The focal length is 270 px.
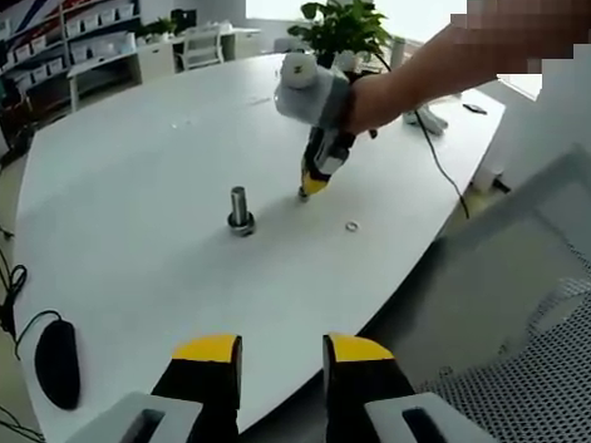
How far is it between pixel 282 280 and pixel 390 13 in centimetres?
266.7

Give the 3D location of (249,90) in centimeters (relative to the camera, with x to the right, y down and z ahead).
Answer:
(-14.5, -42.3, 77.6)

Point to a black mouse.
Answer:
(58, 362)

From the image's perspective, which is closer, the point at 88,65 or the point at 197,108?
the point at 197,108

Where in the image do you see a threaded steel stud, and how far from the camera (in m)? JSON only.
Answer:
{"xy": [240, 210], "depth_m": 0.332}

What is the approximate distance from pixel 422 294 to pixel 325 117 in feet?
0.808

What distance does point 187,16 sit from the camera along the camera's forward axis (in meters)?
3.286

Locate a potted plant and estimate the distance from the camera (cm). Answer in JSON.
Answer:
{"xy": [344, 29], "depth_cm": 79.6}

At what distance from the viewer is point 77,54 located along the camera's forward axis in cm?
294.7

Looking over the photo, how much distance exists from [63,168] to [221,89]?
55.8 centimetres

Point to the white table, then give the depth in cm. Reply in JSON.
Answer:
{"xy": [137, 202], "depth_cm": 38.1}

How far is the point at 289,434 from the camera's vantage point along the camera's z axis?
0.620ft

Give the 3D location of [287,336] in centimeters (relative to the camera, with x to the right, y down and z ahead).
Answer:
(-0.6, 12.1, 26.0)

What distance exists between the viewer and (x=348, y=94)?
267 millimetres

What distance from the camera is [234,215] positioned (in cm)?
34.0

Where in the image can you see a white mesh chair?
(564, 328)

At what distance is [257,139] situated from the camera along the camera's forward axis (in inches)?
21.17

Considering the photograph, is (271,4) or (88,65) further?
(271,4)

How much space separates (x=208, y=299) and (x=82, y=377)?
7.42 inches

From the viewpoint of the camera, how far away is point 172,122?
1.952 ft

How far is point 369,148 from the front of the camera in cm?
54.3

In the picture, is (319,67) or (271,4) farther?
(271,4)
